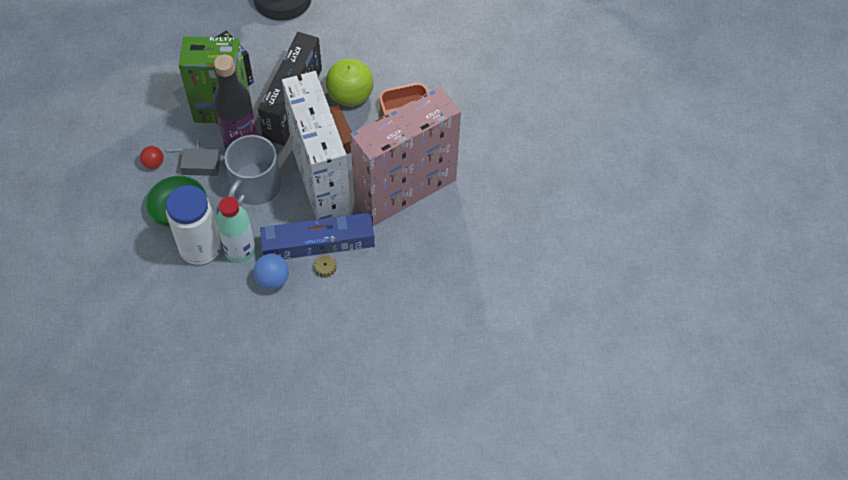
Estimate the camera's range to the mug near (250, 164). Roughly 6.5 feet
How far does the camera sit from the box near (317, 146)? Roughly 5.8 feet
Estimate the distance between the camera and the ball near (151, 157). Roughly 6.4 feet
